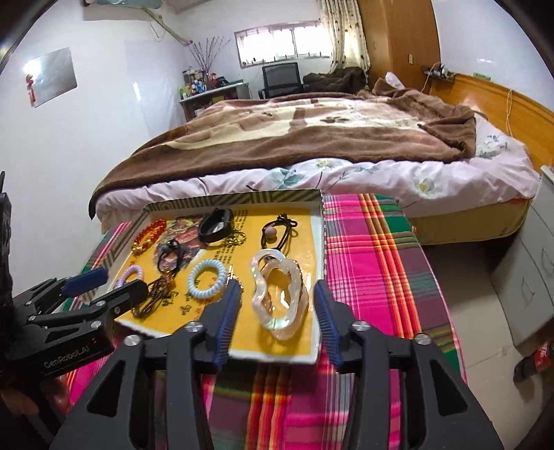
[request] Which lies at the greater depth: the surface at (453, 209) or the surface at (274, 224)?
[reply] the surface at (453, 209)
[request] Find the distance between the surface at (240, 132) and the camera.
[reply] approx. 0.853 m
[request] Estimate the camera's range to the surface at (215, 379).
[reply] approx. 0.158 m
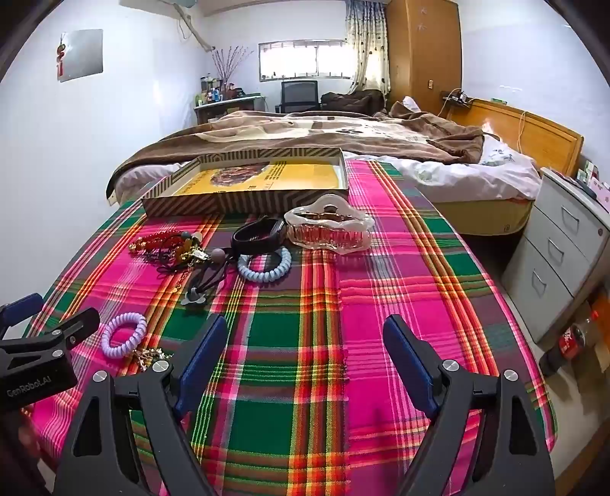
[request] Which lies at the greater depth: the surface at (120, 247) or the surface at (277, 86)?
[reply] the surface at (277, 86)
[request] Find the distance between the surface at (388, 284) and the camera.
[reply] approx. 0.201 m
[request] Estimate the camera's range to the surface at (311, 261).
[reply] approx. 0.229 m
